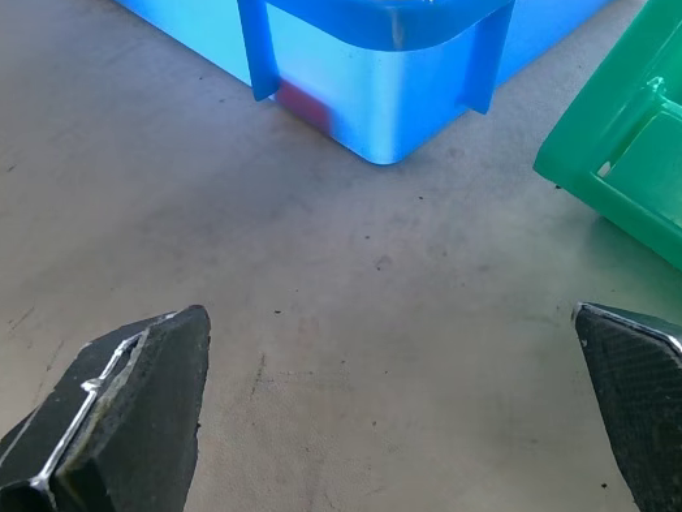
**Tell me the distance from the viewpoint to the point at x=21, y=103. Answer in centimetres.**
19.5 cm

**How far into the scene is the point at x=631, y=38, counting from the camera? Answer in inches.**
5.2 in

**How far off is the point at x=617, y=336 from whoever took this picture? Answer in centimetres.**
8.5 cm

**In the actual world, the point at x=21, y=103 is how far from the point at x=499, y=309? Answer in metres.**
0.190 m

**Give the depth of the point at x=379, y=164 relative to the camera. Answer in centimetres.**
17.7 cm

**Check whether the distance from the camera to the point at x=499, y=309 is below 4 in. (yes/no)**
no

